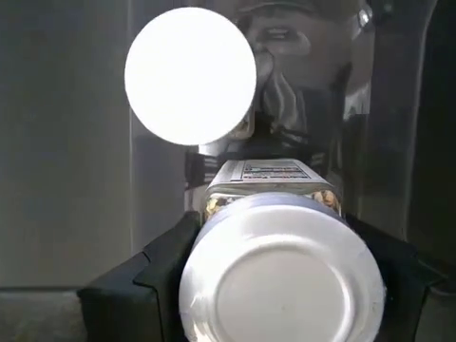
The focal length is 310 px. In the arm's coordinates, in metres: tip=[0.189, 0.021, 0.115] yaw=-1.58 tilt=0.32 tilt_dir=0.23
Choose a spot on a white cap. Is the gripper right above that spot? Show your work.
White cap: at (278, 280)
Where the gripper would land: (266, 228)
Offset right in the image ≈ 0.002 m
Offset up in the image ≈ -0.003 m
Image right, in the arm's axes = (cos(yaw), sin(yaw)) = (cos(-1.58), sin(-1.58)) = (-0.009, -1.000)
Image up, in the arm's axes = (-sin(yaw), cos(yaw)) = (1.000, -0.009)
Move = offset right × image right + offset up × image up = 0.002 × (-0.009, -1.000) + (-0.003) × (1.000, -0.009) = (-0.003, -0.002) m
Goal = tip + move = (0.189, 0.021) + (-0.003, -0.002) = (0.186, 0.019) m
Distance to move = √((-0.003)² + (-0.002)²) = 0.004 m
Lined up (within 0.02 m)? 0.004 < 0.02, so yes
